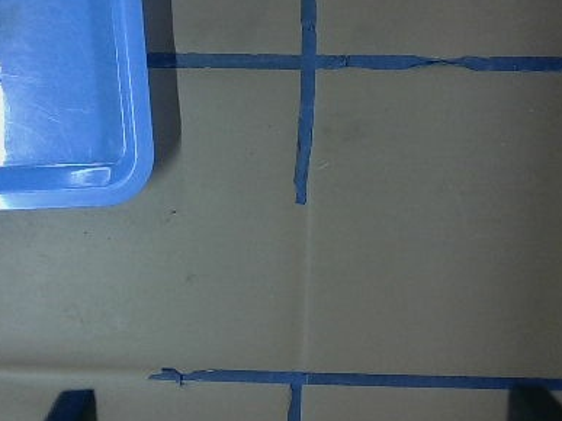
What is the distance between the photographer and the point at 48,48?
0.451 metres

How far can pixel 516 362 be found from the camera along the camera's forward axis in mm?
522

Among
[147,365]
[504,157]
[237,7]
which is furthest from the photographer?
[147,365]

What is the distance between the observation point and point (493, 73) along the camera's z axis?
459 millimetres

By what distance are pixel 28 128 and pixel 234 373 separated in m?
0.239

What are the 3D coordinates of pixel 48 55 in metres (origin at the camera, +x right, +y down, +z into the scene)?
(-0.161, -0.107, 0.453)

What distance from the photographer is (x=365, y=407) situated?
53.3 centimetres

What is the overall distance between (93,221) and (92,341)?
0.316ft

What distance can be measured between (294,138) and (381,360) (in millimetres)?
183

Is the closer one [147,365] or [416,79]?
[416,79]

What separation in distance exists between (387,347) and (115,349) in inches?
8.10

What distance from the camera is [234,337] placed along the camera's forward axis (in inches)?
20.29

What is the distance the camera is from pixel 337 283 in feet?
1.650

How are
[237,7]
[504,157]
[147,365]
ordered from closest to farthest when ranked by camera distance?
[237,7] < [504,157] < [147,365]

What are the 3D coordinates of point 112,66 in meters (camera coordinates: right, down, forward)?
(-0.117, -0.100, 0.455)

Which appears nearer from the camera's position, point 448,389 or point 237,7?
point 237,7

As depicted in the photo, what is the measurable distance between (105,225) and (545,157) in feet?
1.042

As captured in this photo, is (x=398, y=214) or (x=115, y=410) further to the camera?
(x=115, y=410)

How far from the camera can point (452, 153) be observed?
47.5 cm

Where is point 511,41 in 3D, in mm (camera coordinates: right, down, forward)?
(156, -115, 453)

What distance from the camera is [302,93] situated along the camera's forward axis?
462mm

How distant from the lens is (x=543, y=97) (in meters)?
0.464

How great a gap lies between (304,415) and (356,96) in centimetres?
25.0
